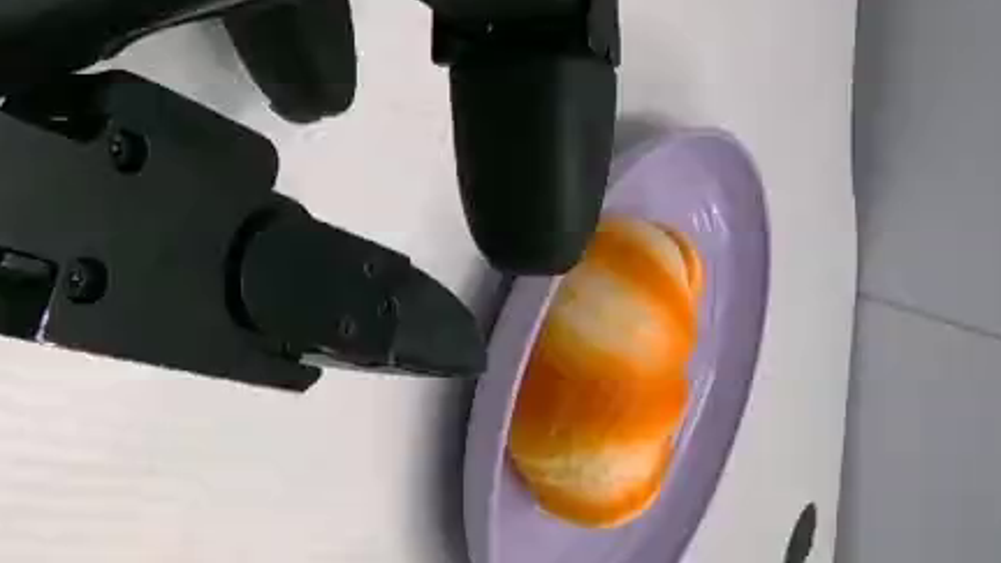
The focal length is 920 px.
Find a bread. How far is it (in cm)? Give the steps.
Location: (601, 399)
Edge pixels: (567, 521), (652, 222)
Size in pixels = sqrt((652 - 567)^2 + (521 - 222)^2) = 311 px
Real size ≈ 9.8 cm
Depth = focal length * real size / size in pixels = 920 * 9.8 / 311 = 29.0 cm
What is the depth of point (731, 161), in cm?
35.7
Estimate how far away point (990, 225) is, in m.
0.546
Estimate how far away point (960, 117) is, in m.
0.535
